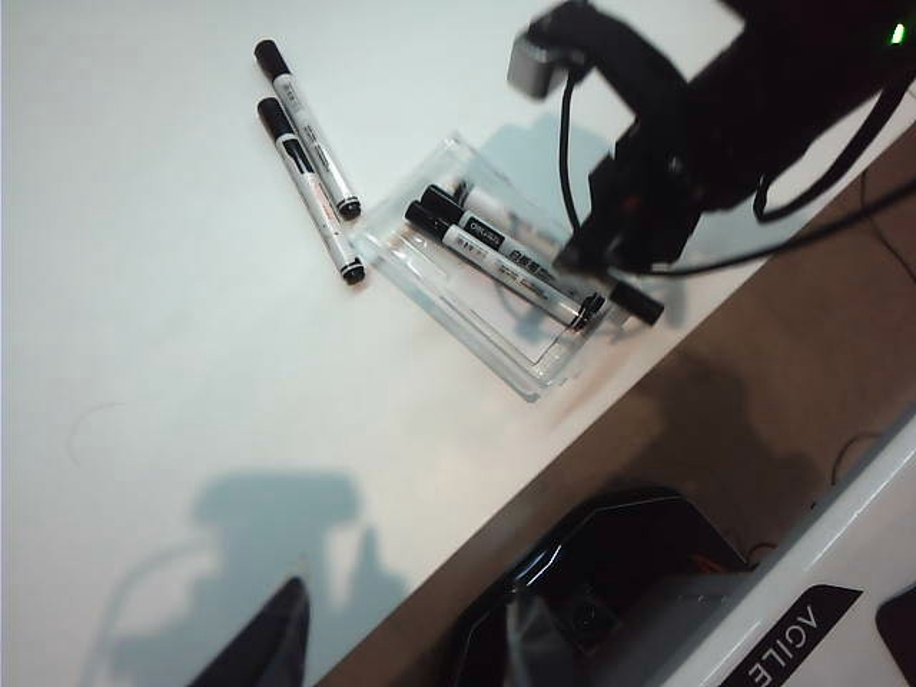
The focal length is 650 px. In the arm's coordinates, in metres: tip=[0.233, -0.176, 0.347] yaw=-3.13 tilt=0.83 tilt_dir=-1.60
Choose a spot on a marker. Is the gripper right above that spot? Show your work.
Marker: pixel (275, 120)
Where the gripper would land: (424, 570)
Offset right in the picture ≈ -0.117 m
Offset up in the picture ≈ 0.290 m
Picture right, in the arm's axes = (cos(yaw), sin(yaw)) = (cos(-3.13), sin(-3.13)) = (-1.000, -0.012)
Picture up, in the arm's axes = (-sin(yaw), cos(yaw)) = (0.012, -1.000)
Move = offset right * picture right + offset up * picture up = -0.117 * (-1.000, -0.012) + 0.290 * (0.012, -1.000) = (0.120, -0.289) m
Goal = tip + move = (0.233, -0.176) + (0.120, -0.289) = (0.353, -0.465) m
Distance to move = sqrt(0.120^2 + (-0.289)^2) = 0.313 m
Lined up (within 0.02 m)? 0.313 >= 0.02, so no
